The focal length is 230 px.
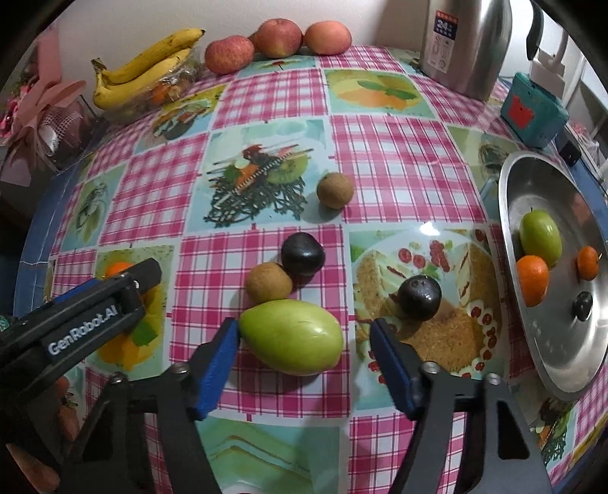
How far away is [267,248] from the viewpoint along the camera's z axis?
151 mm

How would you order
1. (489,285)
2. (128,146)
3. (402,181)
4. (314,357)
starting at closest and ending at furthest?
1. (314,357)
2. (489,285)
3. (402,181)
4. (128,146)

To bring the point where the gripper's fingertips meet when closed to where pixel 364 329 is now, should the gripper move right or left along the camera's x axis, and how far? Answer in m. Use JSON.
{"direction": "right", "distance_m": 0.035}

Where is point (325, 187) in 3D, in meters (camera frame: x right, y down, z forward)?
(0.014, -0.046, 0.140)

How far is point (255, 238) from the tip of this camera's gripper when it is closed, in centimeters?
6.6

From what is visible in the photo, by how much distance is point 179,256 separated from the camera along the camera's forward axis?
15.8 cm

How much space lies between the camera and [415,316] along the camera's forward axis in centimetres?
11.6

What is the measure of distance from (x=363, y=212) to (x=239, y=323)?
10.5cm

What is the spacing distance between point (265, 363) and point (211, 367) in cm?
3.6

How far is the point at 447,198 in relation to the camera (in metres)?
0.150

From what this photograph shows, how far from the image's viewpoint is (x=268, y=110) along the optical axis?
0.202 meters

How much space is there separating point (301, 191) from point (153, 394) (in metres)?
0.151

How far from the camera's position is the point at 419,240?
142mm

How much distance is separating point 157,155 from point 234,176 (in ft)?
0.393

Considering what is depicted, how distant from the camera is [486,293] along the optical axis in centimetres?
12.4

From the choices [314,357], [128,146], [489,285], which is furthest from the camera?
[128,146]

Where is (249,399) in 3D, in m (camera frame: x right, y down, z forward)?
(-0.032, 0.083, 0.120)

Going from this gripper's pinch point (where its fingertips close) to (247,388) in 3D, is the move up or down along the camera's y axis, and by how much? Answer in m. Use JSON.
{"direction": "down", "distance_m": 0.040}

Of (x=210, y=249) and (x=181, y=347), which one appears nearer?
(x=181, y=347)

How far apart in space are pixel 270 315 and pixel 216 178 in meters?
0.133

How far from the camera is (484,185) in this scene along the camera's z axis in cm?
15.1

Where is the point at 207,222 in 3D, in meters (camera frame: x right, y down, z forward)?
(-0.072, -0.029, 0.164)

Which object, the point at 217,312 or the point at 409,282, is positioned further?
the point at 217,312

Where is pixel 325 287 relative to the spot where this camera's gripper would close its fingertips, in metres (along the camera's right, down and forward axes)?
(0.012, -0.021, 0.010)

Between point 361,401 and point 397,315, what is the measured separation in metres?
0.055

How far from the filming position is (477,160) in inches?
6.30

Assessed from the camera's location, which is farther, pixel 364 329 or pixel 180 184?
pixel 180 184
